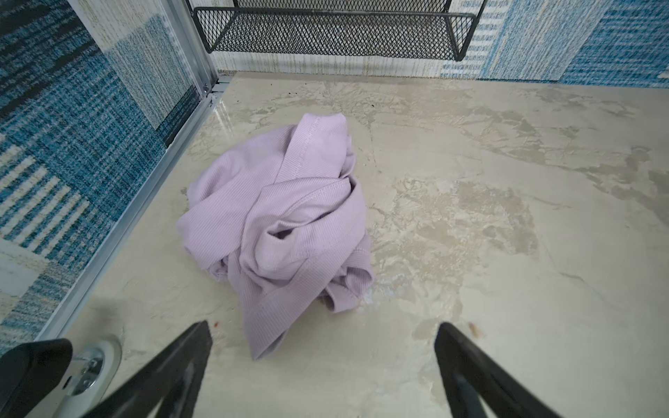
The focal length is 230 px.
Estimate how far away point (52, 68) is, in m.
0.242
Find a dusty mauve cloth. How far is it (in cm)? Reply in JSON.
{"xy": [270, 227], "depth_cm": 16.9}
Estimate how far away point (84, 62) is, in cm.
27.0
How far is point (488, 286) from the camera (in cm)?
21.1
